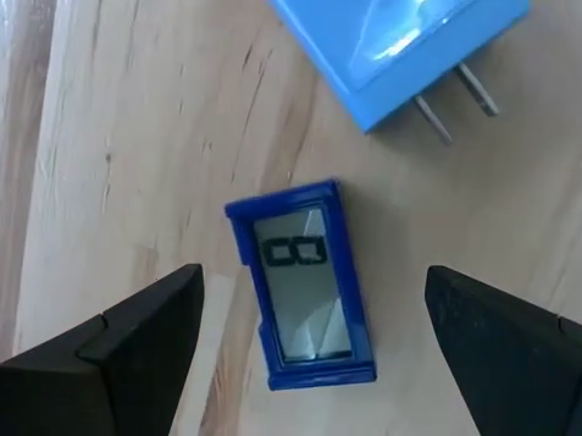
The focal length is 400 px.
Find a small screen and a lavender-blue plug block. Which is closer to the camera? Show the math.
Small screen: at (304, 283), depth ≈ 12.4 cm
Lavender-blue plug block: at (397, 51), depth ≈ 9.4 cm
Depths: 9.4 < 12.4
Answer: lavender-blue plug block
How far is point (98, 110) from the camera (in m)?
0.143
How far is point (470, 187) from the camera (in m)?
0.120
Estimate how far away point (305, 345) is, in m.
0.127
